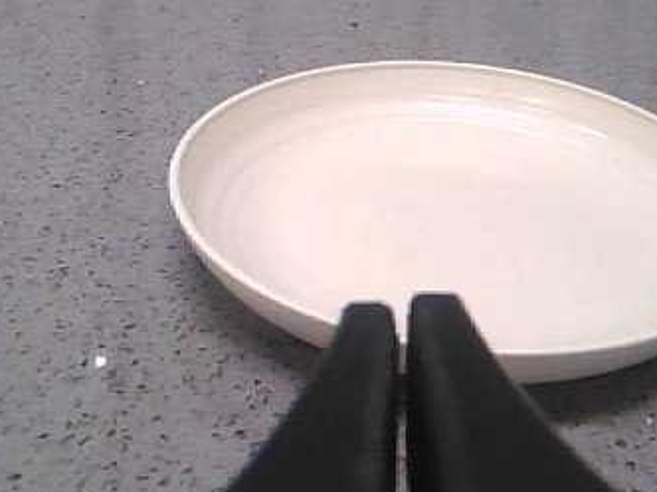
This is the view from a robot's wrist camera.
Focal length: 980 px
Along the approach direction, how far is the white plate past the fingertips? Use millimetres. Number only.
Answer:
201
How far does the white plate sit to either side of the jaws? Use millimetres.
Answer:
right by 71
